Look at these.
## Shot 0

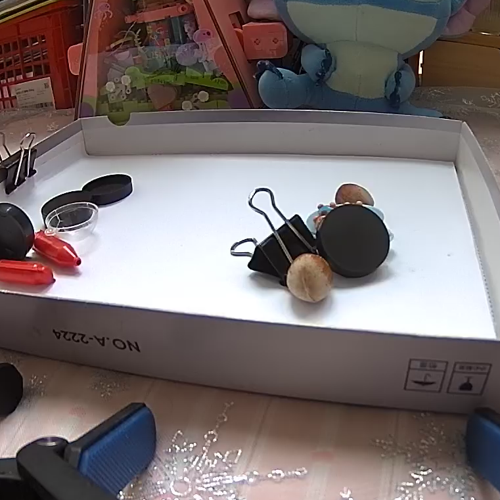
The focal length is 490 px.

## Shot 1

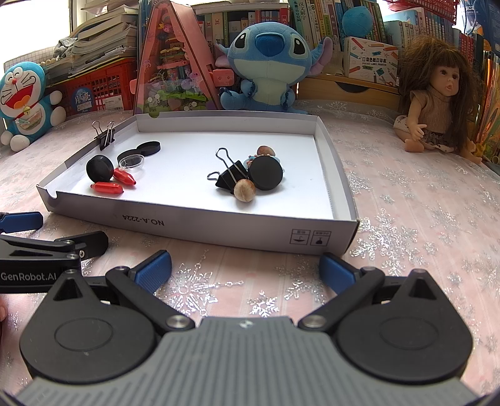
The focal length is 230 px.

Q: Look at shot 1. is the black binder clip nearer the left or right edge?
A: Left
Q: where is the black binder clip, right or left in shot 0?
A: Left
